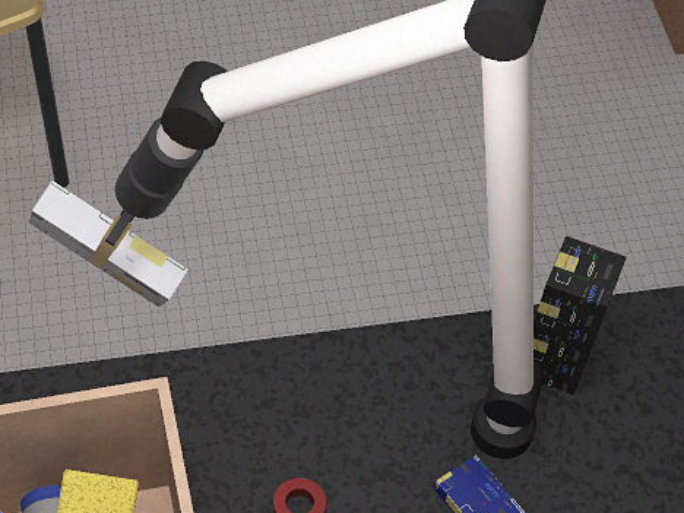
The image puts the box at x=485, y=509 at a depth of 5 ft.
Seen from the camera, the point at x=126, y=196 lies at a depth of 5 ft.
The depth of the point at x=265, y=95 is 4 ft.
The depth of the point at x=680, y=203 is 9 ft.
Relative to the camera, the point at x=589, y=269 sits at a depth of 5 ft.
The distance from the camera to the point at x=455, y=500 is 5 ft.
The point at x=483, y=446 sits 5 ft from the camera.
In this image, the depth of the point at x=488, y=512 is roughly 5 ft.
